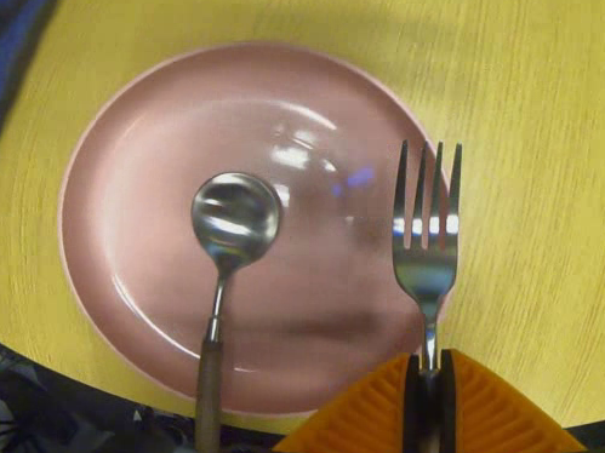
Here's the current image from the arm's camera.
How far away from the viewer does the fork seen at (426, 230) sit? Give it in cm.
14.3 centimetres.
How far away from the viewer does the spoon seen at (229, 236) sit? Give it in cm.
19.9 centimetres.
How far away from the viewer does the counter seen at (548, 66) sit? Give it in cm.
20.0 centimetres.
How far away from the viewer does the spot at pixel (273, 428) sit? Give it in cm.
23.1 centimetres.
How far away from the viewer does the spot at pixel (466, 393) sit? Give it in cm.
10.5 centimetres.
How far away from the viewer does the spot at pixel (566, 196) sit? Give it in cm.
21.0 centimetres.
